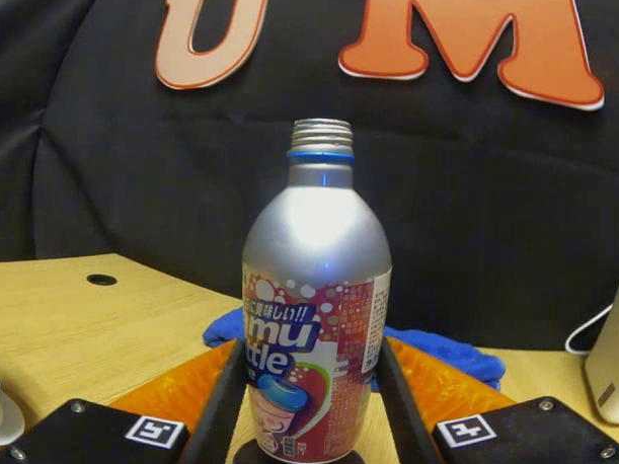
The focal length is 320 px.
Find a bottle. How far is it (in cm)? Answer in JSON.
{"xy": [317, 255], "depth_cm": 10.3}
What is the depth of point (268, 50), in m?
0.405
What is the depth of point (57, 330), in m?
0.261
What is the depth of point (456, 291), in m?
0.348
